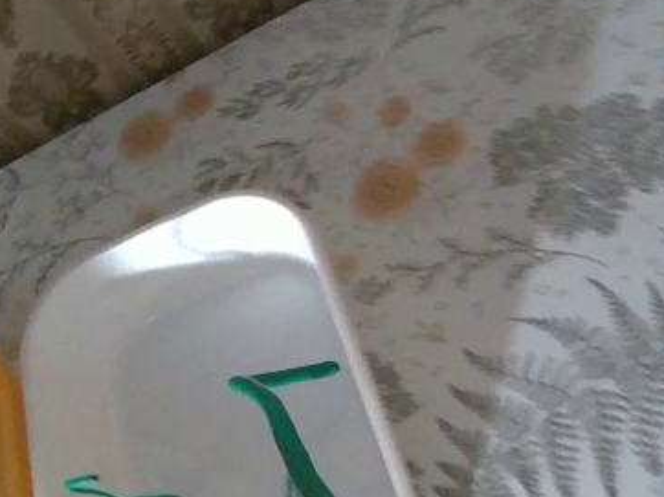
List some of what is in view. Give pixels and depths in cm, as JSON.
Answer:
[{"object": "white rectangular tray", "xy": [206, 351], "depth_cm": 40.0}]

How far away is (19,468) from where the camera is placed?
328 millimetres

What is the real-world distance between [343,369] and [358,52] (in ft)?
0.70

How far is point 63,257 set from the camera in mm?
467

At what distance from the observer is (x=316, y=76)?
0.47 meters

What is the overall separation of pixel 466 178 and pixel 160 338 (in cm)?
19.7

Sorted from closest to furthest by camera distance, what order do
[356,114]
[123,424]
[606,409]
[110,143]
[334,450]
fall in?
1. [606,409]
2. [334,450]
3. [123,424]
4. [356,114]
5. [110,143]

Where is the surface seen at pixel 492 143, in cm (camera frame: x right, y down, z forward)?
(9.1, -5.9, 41.1)

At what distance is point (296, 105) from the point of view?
1.532 feet

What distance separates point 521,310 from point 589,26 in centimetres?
18.4

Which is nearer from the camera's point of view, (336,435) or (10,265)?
(336,435)

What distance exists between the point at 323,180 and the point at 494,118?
10.6 cm

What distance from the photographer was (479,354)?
0.36 meters

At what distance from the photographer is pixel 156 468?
0.38 meters

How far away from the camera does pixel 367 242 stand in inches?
15.95

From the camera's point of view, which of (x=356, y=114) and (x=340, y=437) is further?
(x=356, y=114)

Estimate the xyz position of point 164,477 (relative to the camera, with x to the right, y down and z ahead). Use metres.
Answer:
(-0.089, 0.121, 0.372)

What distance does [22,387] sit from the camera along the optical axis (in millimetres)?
349
